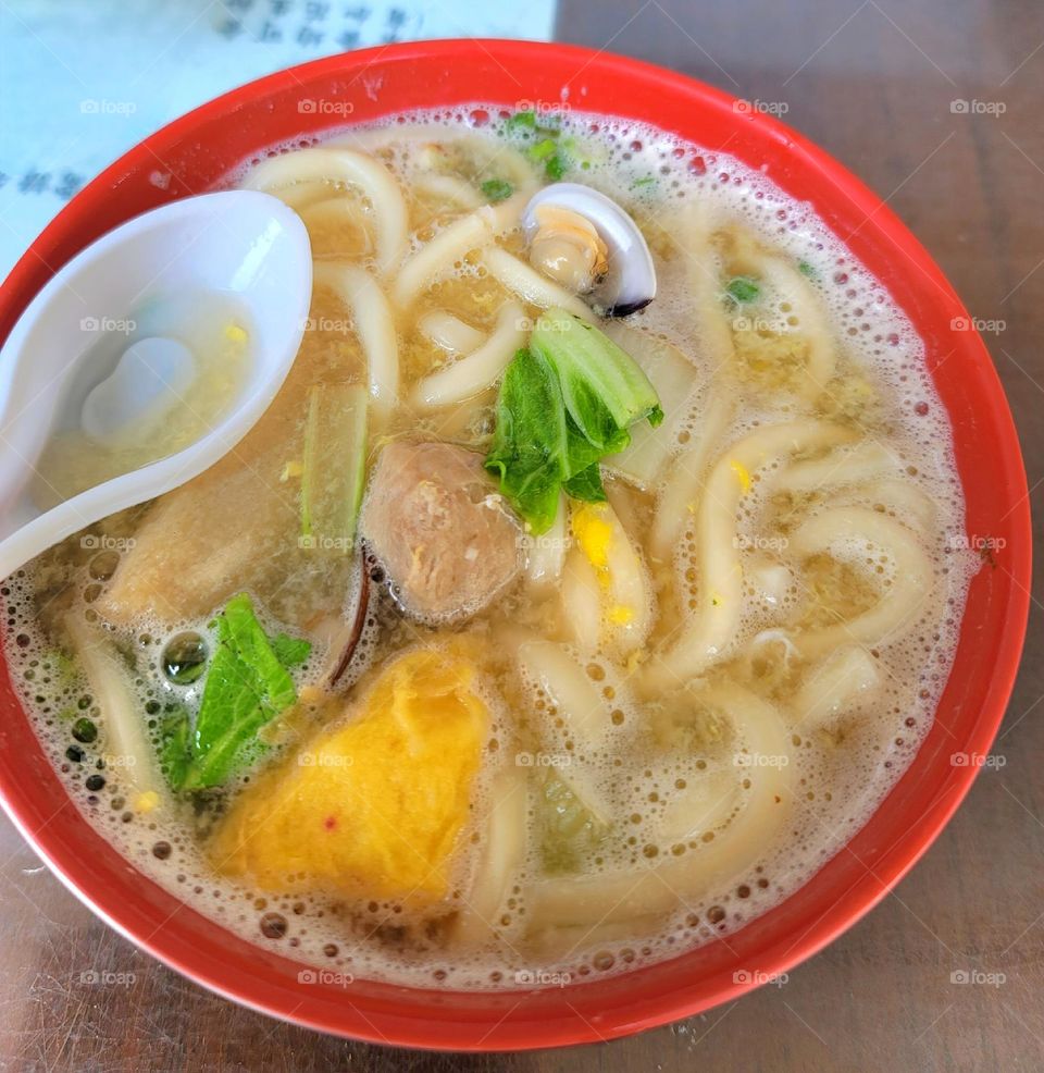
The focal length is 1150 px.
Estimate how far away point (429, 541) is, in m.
0.211
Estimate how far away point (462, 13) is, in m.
0.300
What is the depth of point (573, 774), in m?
0.213
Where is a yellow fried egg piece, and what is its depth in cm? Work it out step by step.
Position in the image: (368, 792)
Edge pixels: (257, 886), (481, 699)
Size in the image = √((481 - 257)² + (886 - 699)²) = 292 px
Actual size ≈ 5.1 cm
Distance = focal length · actual size / size in the image = 1150 · 5.1 / 292 = 20.1 cm
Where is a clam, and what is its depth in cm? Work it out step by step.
Position in the image: (589, 248)
Edge pixels: (534, 195), (647, 304)
Size in the image = √((647 - 534)² + (304 - 195)²) = 157 px
Actual size ≈ 3.3 cm
Distance = focal length · actual size / size in the image = 1150 · 3.3 / 157 = 24.2 cm
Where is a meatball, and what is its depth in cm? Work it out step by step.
Position in the image: (439, 528)
Edge pixels: (400, 441), (476, 608)
Size in the image = √((476 - 400)² + (608 - 441)²) = 183 px
Actual size ≈ 3.4 cm
Distance = focal length · actual size / size in the image = 1150 · 3.4 / 183 = 21.4 cm
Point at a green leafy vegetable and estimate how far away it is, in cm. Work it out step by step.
Position in the image: (564, 415)
Edge pixels: (525, 521), (597, 330)
Size in the image = √((597 - 525)² + (521 - 330)²) = 204 px
Actual size ≈ 4.0 cm
Distance = focal length · actual size / size in the image = 1150 · 4.0 / 204 = 22.5 cm
